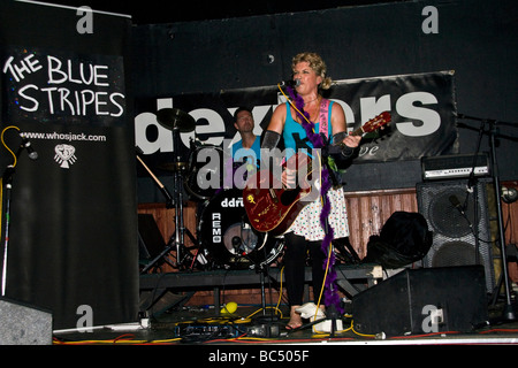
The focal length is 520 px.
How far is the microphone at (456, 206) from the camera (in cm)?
498.4
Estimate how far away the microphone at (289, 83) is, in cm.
343.2
